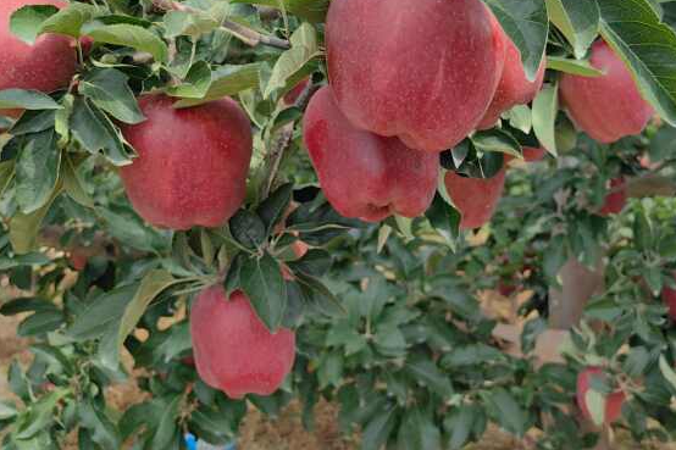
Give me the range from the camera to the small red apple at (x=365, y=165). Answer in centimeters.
Around 66.7 centimeters.
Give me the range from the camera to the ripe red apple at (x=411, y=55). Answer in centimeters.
Around 58.8 centimeters.
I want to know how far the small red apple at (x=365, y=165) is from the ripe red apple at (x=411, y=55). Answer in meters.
approx 0.098 meters
